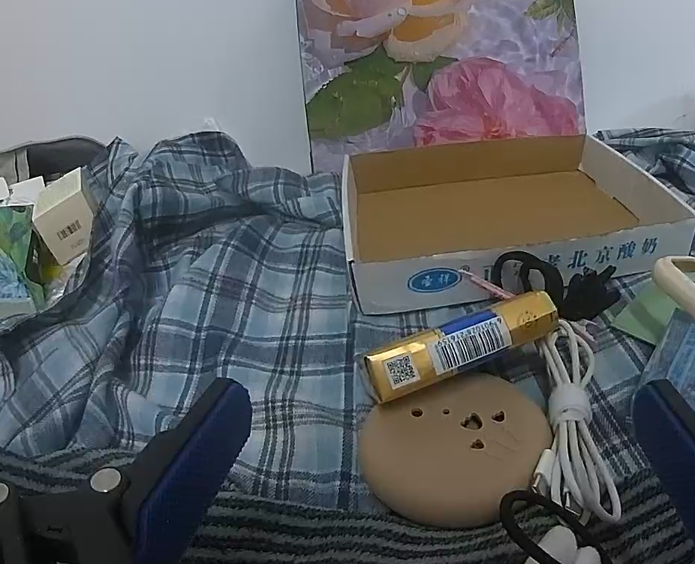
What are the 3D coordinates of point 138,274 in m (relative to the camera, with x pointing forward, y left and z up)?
(0.334, 0.164, 0.004)

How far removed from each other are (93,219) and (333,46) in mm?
288

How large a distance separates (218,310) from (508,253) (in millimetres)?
190

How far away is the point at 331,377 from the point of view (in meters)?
0.251

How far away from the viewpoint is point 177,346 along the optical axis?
282 millimetres

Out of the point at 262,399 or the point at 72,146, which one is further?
the point at 72,146

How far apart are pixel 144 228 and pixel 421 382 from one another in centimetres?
29.2

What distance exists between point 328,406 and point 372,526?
90 millimetres

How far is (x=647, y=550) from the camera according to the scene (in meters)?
0.114

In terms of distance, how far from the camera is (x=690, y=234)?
0.820 ft

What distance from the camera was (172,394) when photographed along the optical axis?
0.851 ft

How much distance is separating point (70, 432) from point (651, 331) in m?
0.332

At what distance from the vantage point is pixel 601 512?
0.128 meters

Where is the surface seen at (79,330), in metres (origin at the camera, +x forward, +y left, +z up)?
(0.271, 0.181, -0.034)

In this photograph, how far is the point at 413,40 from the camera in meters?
0.418

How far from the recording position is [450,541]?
0.142 meters

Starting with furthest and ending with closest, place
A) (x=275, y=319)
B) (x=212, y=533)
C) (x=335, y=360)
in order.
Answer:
1. (x=275, y=319)
2. (x=335, y=360)
3. (x=212, y=533)

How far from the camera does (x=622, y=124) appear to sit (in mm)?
497

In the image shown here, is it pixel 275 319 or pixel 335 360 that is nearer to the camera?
pixel 335 360

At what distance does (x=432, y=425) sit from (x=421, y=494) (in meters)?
0.035

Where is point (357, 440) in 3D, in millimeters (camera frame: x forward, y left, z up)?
(188, -2, -67)

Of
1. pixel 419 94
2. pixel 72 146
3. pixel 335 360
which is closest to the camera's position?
pixel 335 360

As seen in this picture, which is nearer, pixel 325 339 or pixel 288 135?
pixel 325 339
